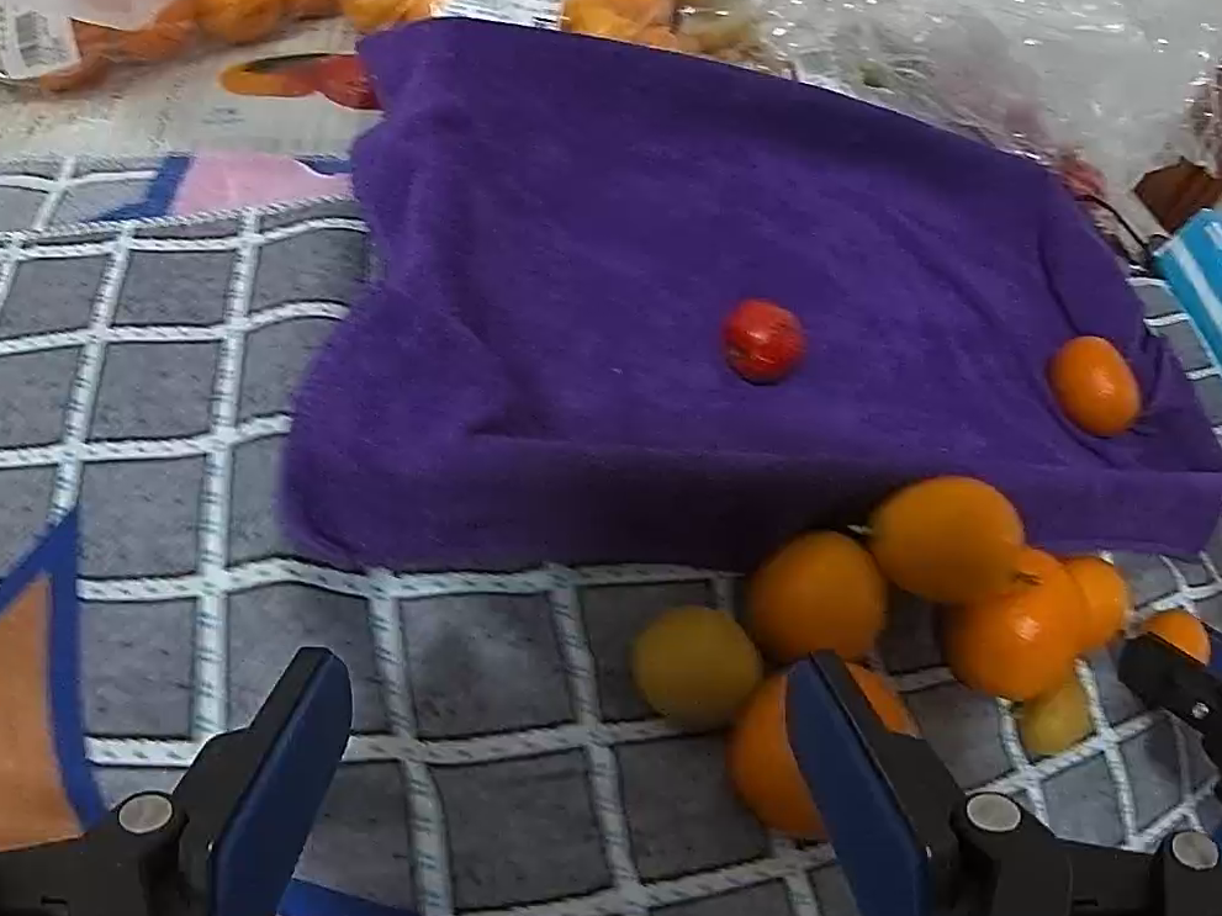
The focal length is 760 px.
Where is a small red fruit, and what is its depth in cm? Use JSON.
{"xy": [762, 335], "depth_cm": 21.4}
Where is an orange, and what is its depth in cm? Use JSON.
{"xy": [947, 541], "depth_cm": 16.1}
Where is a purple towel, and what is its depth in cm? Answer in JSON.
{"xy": [625, 185], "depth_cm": 26.9}
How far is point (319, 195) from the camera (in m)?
0.232
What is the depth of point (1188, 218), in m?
0.522
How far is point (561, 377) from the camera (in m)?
0.208
